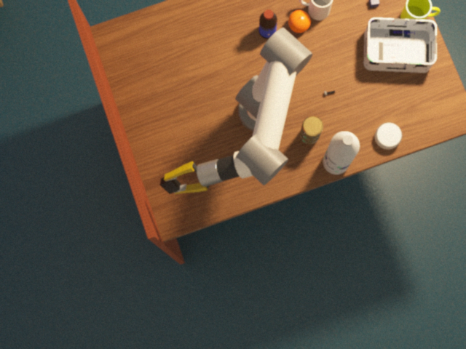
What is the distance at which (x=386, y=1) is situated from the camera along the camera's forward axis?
103.77 inches

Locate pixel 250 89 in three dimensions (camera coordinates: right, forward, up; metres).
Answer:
(0.053, 2.379, 0.262)

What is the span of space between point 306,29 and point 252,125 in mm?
381

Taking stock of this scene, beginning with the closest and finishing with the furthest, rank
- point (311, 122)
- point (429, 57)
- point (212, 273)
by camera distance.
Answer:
1. point (311, 122)
2. point (429, 57)
3. point (212, 273)

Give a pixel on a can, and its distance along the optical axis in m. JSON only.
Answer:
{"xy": [311, 129], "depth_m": 2.432}

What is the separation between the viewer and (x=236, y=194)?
2.523m

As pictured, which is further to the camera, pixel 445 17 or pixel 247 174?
pixel 445 17

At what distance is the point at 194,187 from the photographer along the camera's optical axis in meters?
2.322

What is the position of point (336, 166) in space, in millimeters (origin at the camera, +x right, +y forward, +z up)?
(323, 2415, 24)

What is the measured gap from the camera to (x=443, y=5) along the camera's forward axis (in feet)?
11.532

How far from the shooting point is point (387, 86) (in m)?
2.580

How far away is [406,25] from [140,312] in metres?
1.623

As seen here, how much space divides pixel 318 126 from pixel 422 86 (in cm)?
41.7

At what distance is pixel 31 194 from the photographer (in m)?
3.391

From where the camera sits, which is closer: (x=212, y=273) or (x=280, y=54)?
(x=280, y=54)

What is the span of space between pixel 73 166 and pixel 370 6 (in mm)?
1508

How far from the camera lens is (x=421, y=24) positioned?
255.7 cm

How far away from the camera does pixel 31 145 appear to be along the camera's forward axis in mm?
3432

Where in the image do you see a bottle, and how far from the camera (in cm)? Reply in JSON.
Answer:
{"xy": [267, 24], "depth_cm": 250.7}
